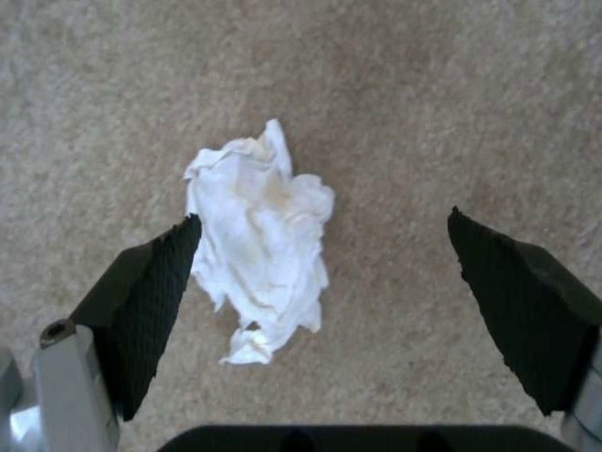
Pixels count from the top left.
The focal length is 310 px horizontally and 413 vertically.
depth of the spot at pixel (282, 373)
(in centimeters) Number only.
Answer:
18
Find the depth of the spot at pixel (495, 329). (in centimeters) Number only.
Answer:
10
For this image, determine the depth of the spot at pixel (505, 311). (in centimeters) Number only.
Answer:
9
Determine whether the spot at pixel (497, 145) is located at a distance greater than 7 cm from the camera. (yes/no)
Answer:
Yes
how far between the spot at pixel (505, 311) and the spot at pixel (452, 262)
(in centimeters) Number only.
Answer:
6
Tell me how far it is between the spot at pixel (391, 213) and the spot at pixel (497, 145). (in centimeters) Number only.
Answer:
5
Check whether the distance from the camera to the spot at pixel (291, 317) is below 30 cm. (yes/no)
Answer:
Yes
